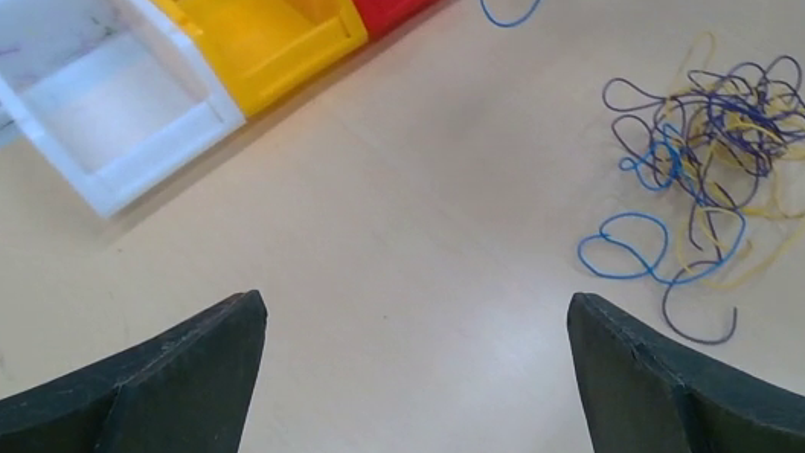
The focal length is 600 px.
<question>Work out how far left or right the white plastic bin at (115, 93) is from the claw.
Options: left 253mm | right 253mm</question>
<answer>left 253mm</answer>
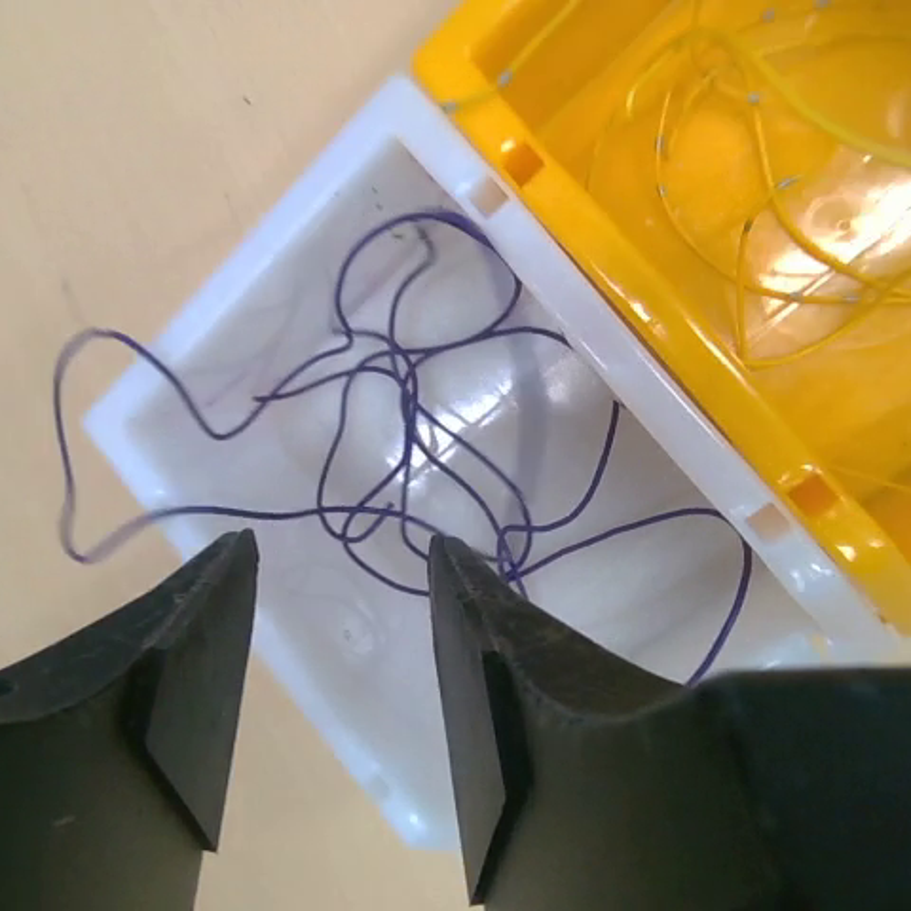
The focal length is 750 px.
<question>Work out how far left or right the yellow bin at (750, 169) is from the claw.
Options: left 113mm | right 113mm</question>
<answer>right 113mm</answer>
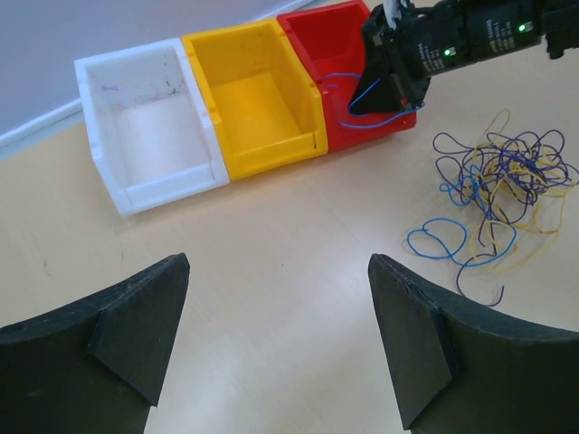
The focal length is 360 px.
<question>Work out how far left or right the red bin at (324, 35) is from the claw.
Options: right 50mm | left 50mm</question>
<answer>right 50mm</answer>
